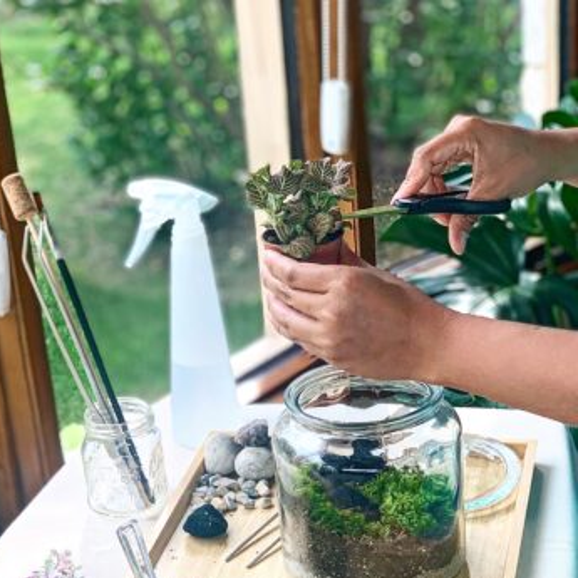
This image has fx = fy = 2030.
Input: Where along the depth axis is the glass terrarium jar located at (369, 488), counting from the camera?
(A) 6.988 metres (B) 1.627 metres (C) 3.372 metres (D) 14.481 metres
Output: (B) 1.627 metres
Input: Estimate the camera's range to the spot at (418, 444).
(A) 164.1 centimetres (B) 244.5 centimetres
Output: (A) 164.1 centimetres
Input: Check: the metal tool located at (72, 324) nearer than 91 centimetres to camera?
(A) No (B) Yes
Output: (A) No
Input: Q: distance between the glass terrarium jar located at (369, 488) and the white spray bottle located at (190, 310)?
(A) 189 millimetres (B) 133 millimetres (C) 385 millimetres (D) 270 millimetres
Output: (C) 385 millimetres
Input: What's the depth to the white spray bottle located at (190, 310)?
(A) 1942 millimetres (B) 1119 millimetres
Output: (A) 1942 millimetres
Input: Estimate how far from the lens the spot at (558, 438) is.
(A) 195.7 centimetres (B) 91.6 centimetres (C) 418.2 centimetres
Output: (A) 195.7 centimetres
